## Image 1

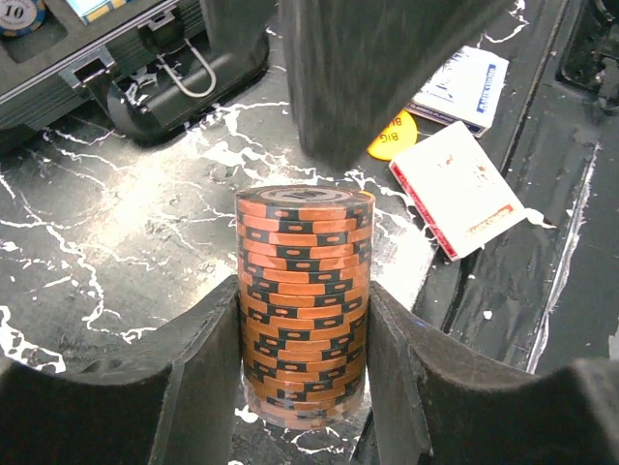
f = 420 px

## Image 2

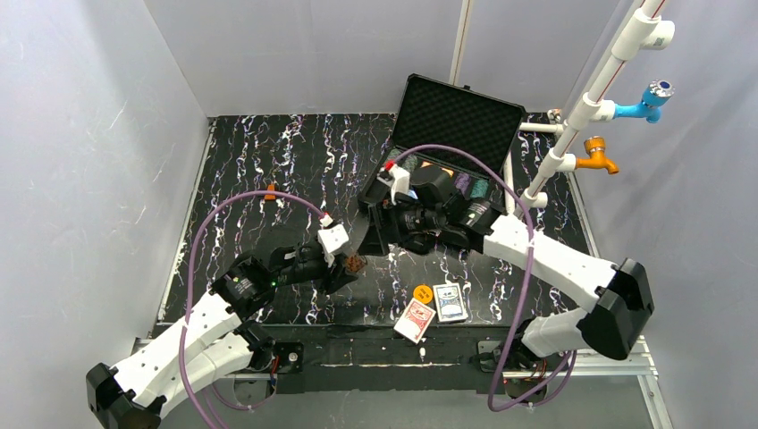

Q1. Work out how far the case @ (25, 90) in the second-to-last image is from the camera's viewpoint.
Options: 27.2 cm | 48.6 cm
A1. 27.2 cm

